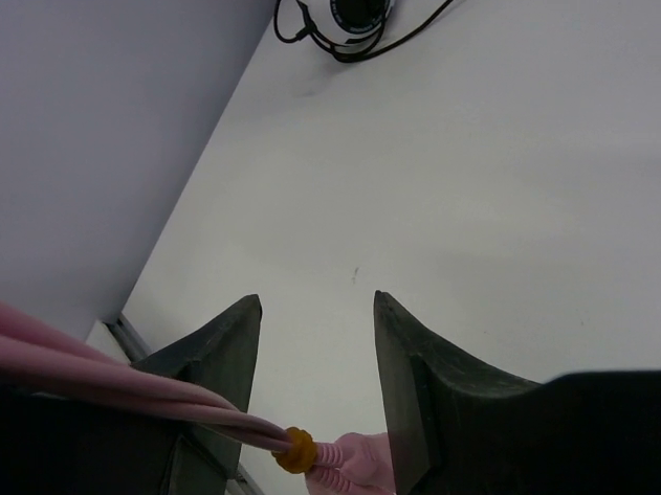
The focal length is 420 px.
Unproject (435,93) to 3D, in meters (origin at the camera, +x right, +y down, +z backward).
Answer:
(0.092, -0.136, -0.365)

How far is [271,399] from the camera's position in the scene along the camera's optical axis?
353mm

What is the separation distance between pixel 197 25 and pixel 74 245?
41.7 centimetres

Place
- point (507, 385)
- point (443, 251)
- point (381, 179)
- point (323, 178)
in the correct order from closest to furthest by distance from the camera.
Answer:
point (507, 385)
point (443, 251)
point (381, 179)
point (323, 178)

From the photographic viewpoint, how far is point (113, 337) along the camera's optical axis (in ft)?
2.047

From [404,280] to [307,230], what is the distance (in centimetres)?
13.6

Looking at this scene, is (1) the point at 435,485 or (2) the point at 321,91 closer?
(1) the point at 435,485

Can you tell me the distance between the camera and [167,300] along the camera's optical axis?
1.836 feet

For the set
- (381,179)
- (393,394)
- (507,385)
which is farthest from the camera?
(381,179)

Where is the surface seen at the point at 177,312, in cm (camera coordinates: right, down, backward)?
(-19.6, 8.3, -52.7)

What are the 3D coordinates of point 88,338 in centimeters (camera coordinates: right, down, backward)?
(-40.3, 15.2, -68.2)

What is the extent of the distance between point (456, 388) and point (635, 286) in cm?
19.9

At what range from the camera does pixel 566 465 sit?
0.112 ft

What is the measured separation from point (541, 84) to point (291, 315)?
0.272 metres

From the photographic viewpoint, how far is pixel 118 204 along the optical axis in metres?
0.676

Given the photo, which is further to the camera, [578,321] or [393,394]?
[578,321]

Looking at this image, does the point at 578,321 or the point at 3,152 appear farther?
the point at 3,152

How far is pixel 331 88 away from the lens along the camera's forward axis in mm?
487

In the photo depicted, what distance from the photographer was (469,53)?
0.355 m

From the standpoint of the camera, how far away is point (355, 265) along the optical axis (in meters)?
0.349

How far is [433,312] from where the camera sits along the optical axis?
28.3 cm

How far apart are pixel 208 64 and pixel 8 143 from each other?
0.331 metres

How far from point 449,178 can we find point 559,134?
79 millimetres
